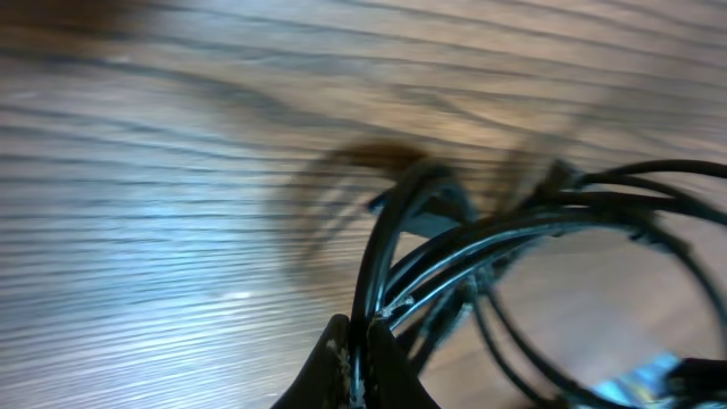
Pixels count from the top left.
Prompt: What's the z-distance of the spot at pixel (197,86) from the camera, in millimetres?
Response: 91mm

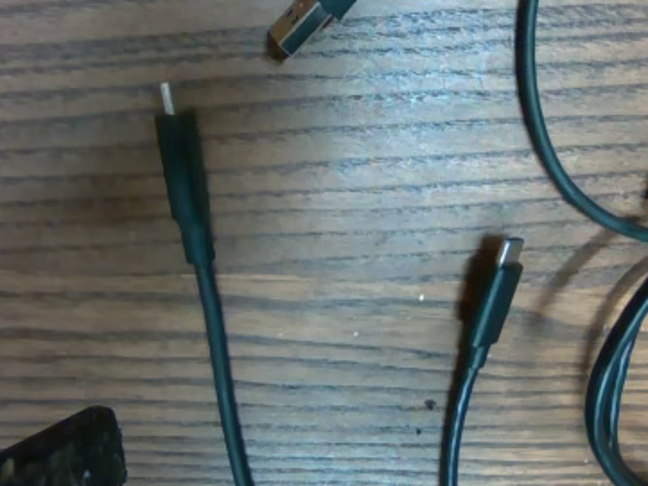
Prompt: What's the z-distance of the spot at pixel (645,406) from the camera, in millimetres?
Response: 162mm

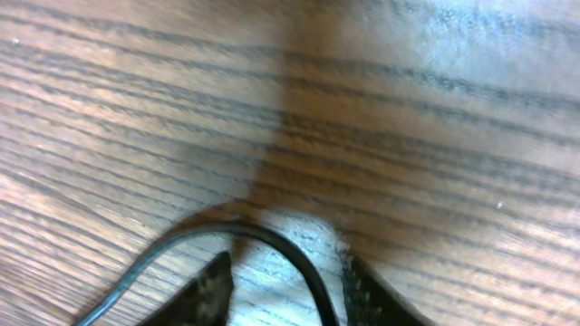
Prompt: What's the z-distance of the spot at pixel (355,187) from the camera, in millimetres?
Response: 87mm

